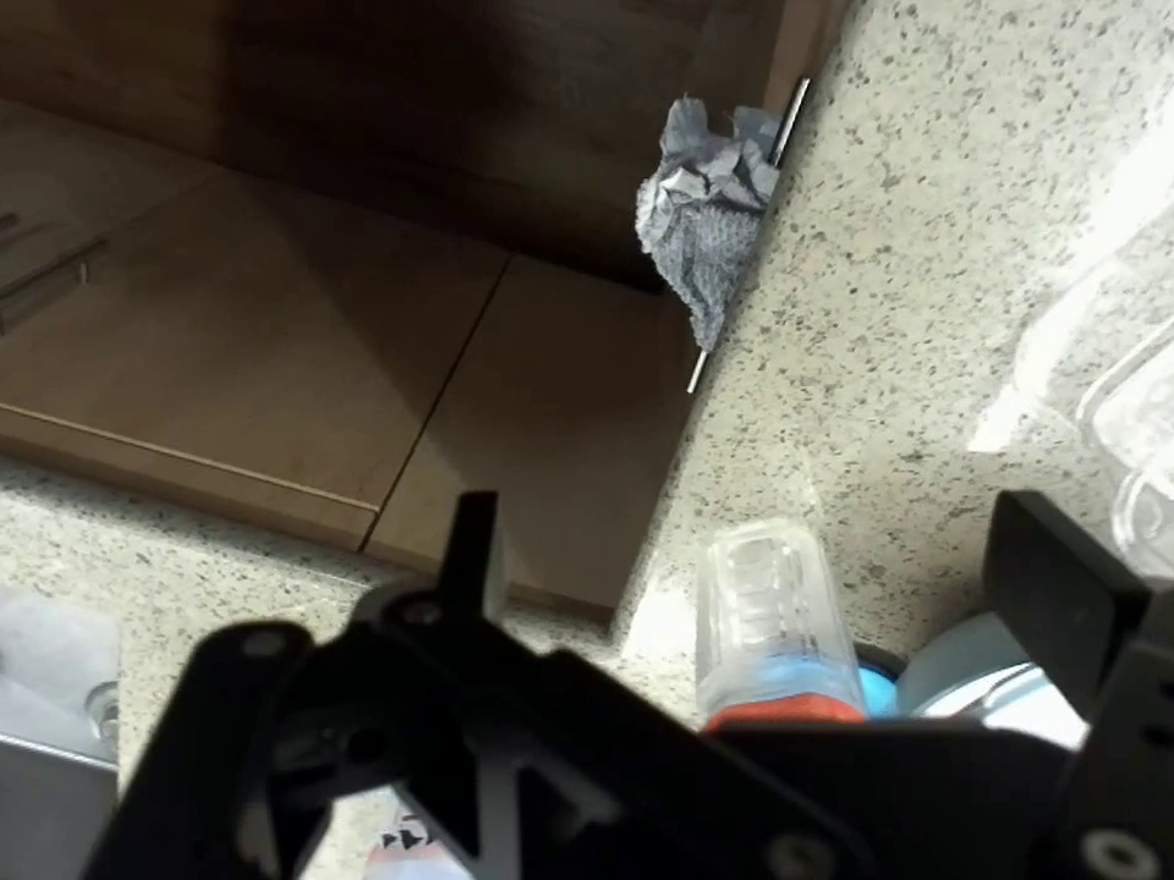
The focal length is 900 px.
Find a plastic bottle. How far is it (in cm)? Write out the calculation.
Position in the image: (778, 655)
Edges: (698, 626), (841, 619)
Apparent size = sqrt((841 - 698)^2 + (626 - 619)^2) = 143 px
True size: about 7.4 cm
Depth = focal length * true size / apparent size = 900 * 7.4 / 143 = 46.6 cm
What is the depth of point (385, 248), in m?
1.142
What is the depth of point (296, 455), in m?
0.725
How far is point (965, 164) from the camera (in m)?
0.426
